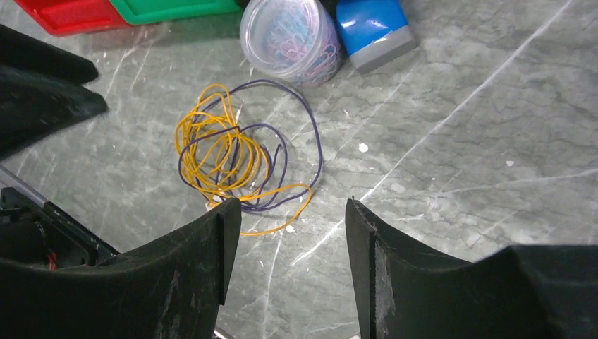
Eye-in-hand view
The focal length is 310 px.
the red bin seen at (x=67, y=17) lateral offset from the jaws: Left: 9in
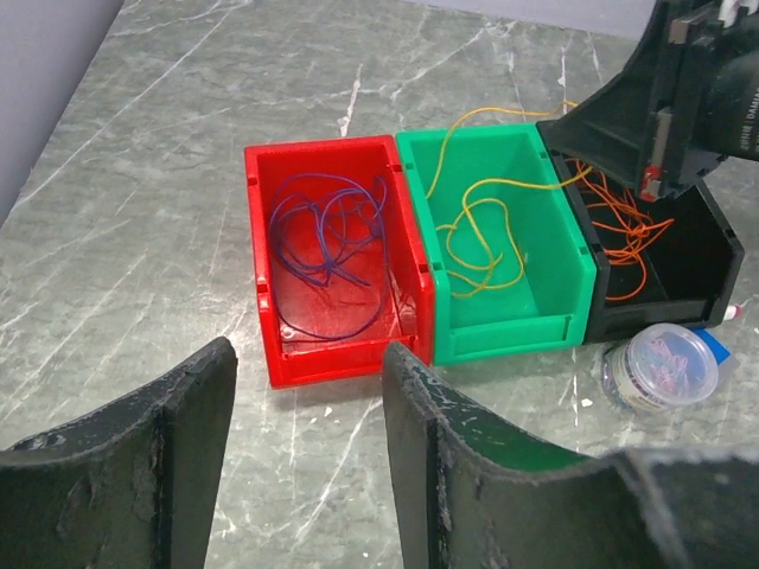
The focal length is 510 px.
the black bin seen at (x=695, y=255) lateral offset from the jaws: Right: 12in
